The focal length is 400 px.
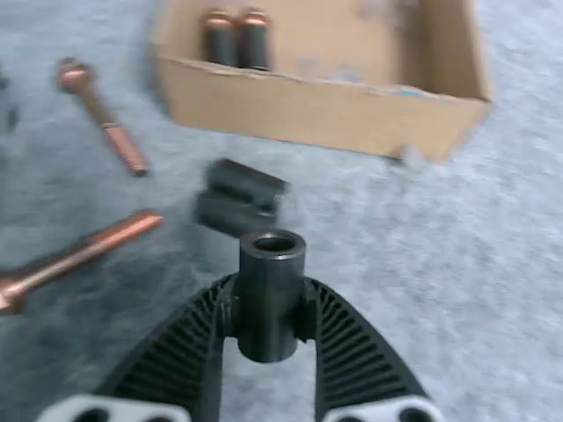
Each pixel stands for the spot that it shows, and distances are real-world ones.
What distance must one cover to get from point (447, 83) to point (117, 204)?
0.182 m

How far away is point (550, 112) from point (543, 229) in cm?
9.1

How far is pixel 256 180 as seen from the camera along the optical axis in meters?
0.182

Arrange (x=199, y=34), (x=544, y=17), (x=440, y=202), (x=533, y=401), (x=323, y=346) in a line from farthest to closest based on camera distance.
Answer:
(x=544, y=17) > (x=199, y=34) > (x=440, y=202) > (x=533, y=401) > (x=323, y=346)

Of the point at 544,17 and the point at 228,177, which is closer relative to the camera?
the point at 228,177

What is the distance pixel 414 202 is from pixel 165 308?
0.131 meters

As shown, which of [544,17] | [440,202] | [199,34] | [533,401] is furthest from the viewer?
[544,17]

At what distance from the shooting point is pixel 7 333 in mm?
153

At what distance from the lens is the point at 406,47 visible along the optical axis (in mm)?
260

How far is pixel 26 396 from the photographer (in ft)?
0.471

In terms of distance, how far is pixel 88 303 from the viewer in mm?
162

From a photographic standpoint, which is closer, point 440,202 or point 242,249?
point 242,249

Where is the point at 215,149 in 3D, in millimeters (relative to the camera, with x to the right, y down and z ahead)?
(-39, -32, 206)

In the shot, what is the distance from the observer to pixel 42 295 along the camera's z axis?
16.1 centimetres

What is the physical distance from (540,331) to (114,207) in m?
0.203

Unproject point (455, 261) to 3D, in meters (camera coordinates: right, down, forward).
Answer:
(0.080, 0.024, 0.192)

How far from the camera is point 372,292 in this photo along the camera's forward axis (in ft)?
0.589

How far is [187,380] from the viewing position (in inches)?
3.21

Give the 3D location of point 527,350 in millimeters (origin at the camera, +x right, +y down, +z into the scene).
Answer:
(105, 62, 176)

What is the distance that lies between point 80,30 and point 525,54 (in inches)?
11.51

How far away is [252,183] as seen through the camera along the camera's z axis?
182 millimetres

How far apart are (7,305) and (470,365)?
7.38 inches

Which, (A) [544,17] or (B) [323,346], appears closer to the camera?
(B) [323,346]
